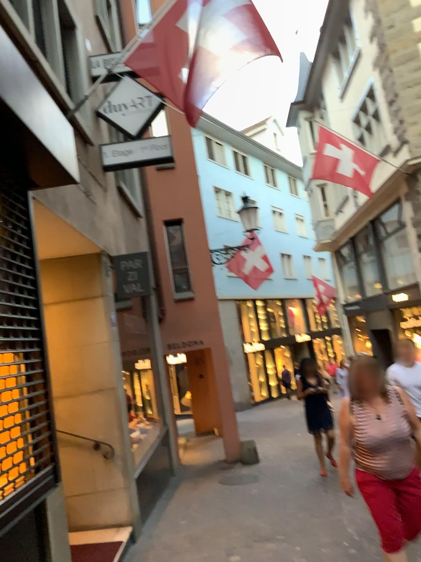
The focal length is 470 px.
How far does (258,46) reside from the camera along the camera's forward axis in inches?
152

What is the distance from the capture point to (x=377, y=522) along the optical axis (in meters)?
3.01

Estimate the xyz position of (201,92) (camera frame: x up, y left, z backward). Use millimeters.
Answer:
(1483, 63, -3820)

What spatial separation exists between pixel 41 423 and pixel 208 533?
270 cm

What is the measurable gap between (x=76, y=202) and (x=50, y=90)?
57.0 inches

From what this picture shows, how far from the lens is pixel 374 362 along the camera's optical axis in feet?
10.3

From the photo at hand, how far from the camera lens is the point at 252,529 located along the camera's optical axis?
458 centimetres

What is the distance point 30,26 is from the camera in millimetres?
3693

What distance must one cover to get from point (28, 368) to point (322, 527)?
125 inches

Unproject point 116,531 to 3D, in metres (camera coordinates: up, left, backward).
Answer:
(-2.33, 0.85, -4.28)

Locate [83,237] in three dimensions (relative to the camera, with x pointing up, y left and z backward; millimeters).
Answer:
(361, 1204, -4484)

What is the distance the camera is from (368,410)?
3.09m

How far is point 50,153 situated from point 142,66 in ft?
6.87

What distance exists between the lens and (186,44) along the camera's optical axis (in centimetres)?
432

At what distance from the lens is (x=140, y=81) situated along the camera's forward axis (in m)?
4.46

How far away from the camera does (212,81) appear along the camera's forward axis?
12.3 ft
